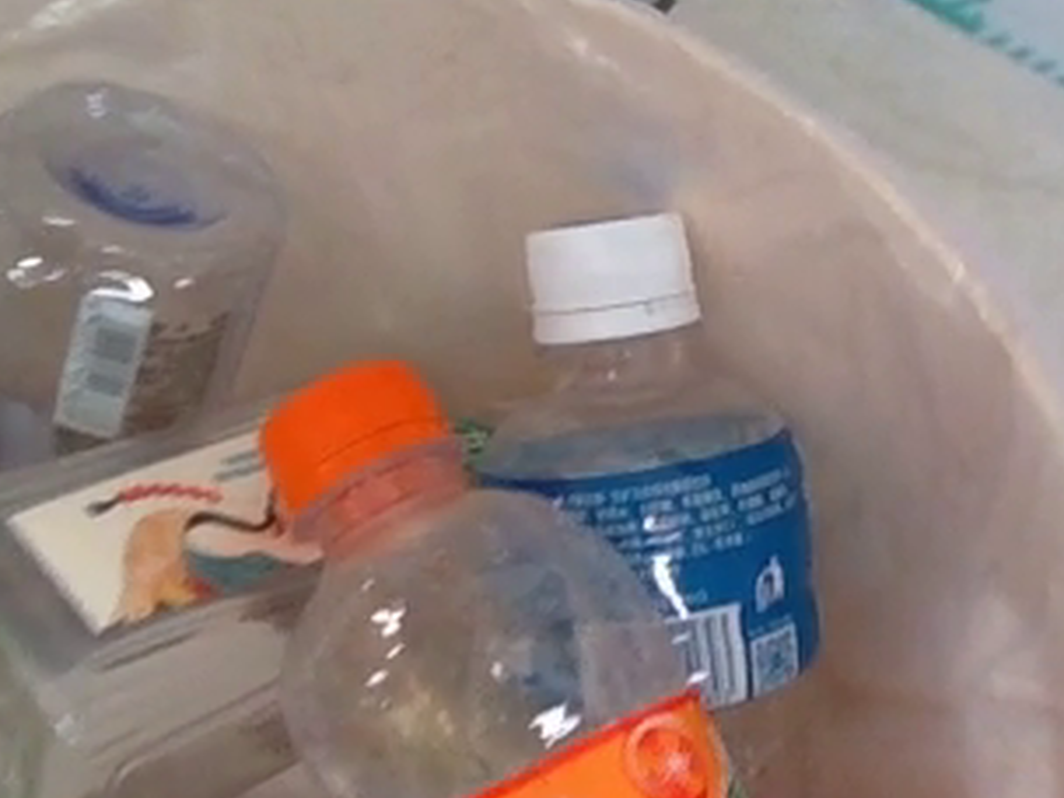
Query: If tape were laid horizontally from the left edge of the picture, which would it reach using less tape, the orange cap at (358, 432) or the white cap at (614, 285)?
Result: the orange cap
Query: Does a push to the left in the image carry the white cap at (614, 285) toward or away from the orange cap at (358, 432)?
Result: toward
